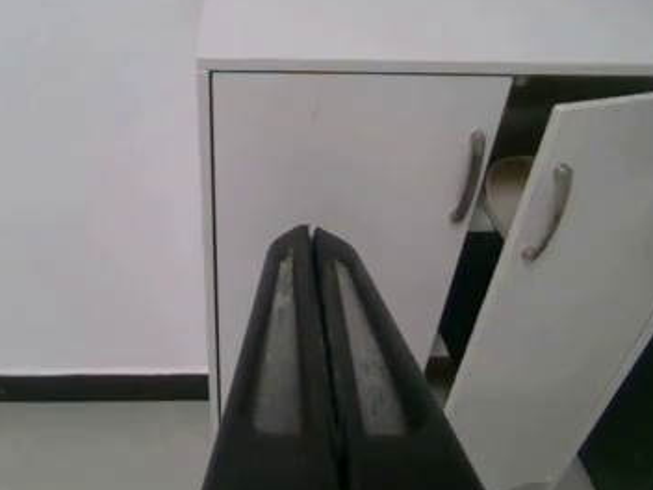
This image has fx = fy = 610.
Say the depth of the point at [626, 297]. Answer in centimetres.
66.1 cm

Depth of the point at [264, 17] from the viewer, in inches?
20.2 in

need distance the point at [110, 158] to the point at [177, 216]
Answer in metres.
0.122 m

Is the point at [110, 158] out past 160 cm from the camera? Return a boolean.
false

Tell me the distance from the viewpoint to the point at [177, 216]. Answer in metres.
0.838 m

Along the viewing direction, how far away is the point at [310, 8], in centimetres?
54.3 cm

